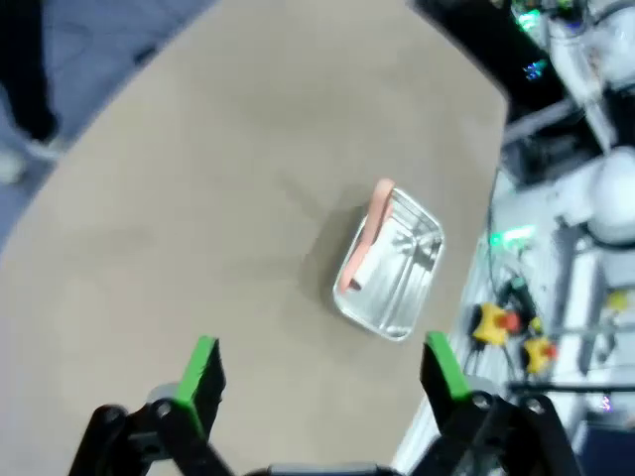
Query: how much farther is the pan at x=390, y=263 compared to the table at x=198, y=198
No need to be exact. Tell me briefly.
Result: About 0.10 metres further away.
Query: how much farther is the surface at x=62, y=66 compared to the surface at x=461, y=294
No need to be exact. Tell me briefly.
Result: About 0.47 metres further away.
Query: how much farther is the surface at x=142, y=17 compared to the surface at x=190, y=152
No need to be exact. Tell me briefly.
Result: About 0.79 metres further away.
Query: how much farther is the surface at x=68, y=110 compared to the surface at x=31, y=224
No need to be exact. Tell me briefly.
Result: About 0.71 metres further away.
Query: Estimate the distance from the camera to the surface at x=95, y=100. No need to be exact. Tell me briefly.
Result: 1.08 metres, roughly.
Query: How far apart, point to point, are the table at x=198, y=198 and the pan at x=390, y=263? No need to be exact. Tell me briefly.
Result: Best guess: 0.28 metres.
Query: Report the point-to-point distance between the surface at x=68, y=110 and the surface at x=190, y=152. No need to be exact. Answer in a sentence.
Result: My estimate is 1.04 metres.
